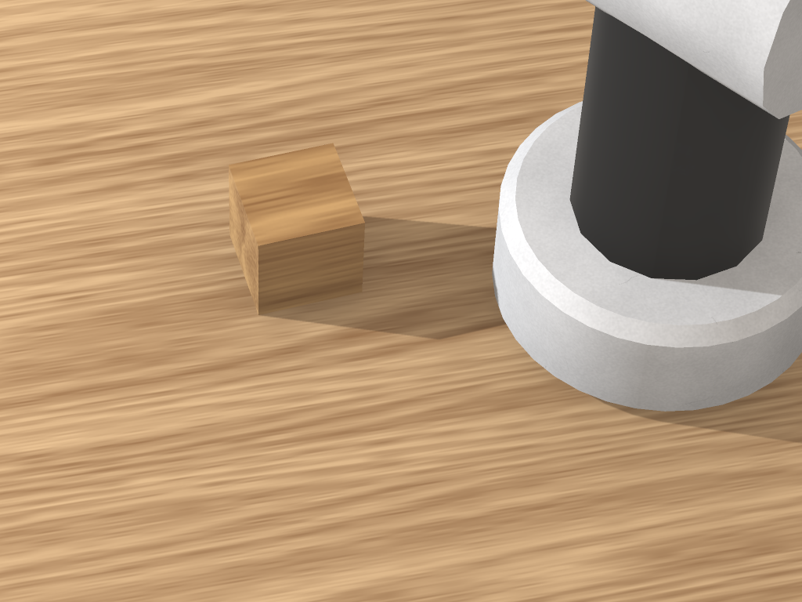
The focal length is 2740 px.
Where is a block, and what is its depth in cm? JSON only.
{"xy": [296, 228], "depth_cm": 71.1}
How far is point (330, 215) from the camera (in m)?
0.714
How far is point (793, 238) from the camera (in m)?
0.707
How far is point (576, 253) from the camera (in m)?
0.701
